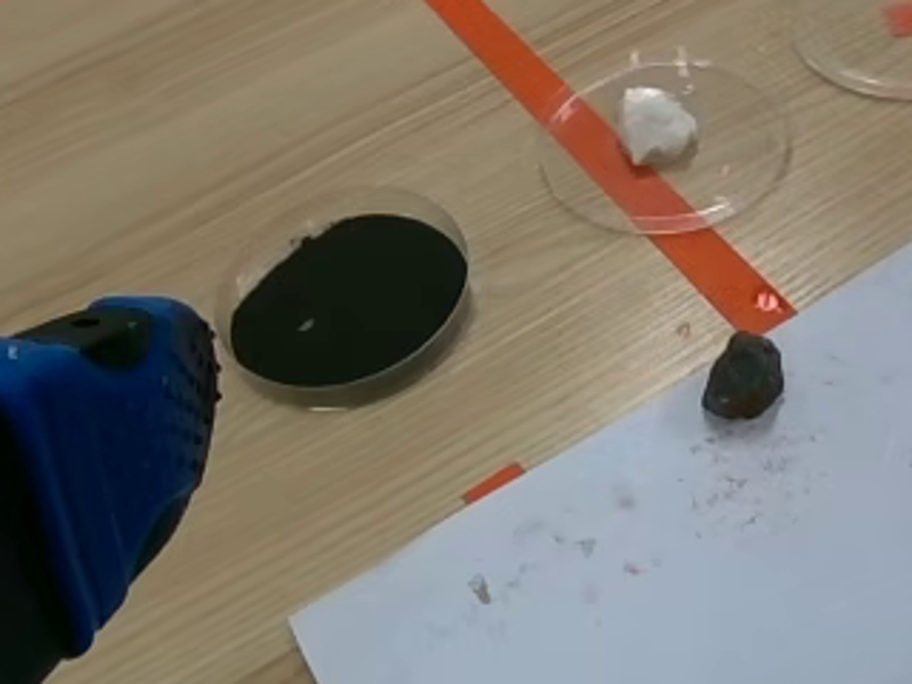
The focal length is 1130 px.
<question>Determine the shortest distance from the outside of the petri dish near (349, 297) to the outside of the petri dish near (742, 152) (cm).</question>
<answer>Roughly 3.9 centimetres.</answer>
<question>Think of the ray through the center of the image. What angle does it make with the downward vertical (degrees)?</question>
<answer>Roughly 40°.</answer>
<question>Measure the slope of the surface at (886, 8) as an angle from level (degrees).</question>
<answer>Roughly 0°.</answer>
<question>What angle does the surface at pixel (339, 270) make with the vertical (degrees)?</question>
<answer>Roughly 89°.</answer>
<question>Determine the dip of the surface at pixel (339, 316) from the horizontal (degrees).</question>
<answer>Roughly 2°.</answer>
